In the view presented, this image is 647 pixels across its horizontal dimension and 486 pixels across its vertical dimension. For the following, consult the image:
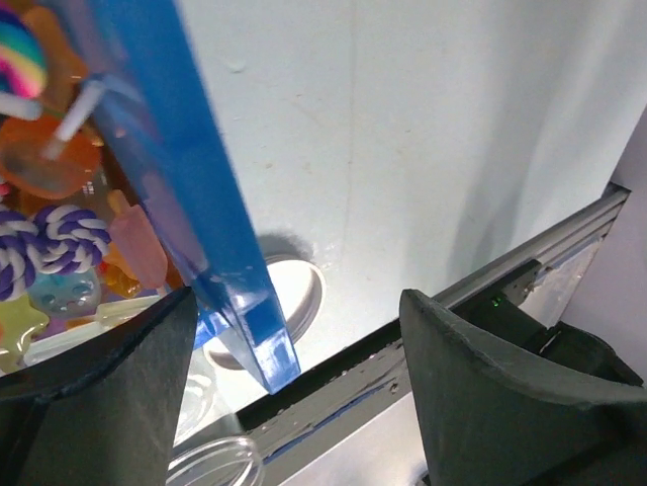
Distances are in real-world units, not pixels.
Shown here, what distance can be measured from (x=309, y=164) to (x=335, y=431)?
1.019ft

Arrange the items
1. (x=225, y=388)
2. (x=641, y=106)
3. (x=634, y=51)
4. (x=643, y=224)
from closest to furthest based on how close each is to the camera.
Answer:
(x=225, y=388) → (x=634, y=51) → (x=641, y=106) → (x=643, y=224)

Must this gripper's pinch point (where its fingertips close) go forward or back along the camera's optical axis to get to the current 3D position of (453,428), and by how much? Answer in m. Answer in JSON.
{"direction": "back", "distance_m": 0.050}

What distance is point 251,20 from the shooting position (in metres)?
0.18

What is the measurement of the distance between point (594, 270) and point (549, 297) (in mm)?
115

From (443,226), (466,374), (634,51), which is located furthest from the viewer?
(634,51)

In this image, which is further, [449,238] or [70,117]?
[449,238]

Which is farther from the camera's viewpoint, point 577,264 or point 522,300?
point 577,264

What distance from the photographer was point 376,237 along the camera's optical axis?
312mm

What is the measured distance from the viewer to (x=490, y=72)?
292mm

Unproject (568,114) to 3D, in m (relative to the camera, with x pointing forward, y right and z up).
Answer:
(0.396, 0.219, 0.114)

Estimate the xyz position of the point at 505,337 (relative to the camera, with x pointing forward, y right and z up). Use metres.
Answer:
(0.452, 0.186, -0.097)

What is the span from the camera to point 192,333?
0.445ft

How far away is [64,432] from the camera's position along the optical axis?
2.50 inches

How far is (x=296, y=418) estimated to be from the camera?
380mm

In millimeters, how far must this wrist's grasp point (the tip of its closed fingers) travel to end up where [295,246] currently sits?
117

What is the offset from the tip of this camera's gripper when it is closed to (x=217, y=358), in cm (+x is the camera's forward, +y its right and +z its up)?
(12.1, -5.8, -5.5)

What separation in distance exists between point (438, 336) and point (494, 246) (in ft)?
1.22

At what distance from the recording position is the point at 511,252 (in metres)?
0.51

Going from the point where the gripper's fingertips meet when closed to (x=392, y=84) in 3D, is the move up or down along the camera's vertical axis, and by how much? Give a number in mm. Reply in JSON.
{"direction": "up", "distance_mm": 106}

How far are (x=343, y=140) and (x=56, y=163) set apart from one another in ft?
0.49

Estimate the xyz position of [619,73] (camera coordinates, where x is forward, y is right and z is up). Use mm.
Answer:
(413, 275, 158)

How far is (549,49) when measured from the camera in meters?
0.32

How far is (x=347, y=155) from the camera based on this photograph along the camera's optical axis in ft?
0.82

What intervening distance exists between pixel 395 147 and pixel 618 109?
0.32 metres

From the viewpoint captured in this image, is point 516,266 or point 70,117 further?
point 516,266

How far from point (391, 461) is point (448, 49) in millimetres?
567
